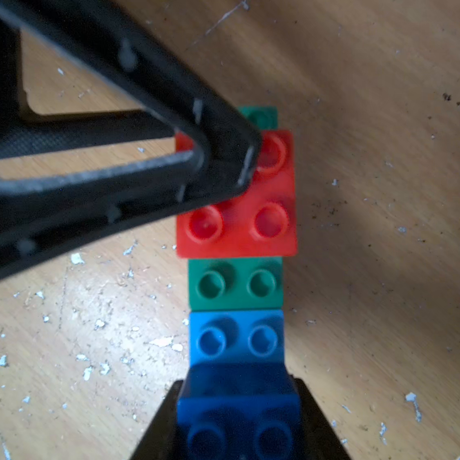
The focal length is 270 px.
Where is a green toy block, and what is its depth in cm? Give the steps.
Location: (234, 284)
Opposite edges: (189, 285), (282, 282)
Span in the image = √((282 − 189)² + (285 − 282)²) = 93 px
True span ≈ 2.9 cm
Depth = focal length × true span / span in the image = 270 × 2.9 / 93 = 8.4 cm
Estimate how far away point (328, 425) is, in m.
0.07
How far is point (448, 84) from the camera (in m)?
0.16
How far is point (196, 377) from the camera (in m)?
0.08
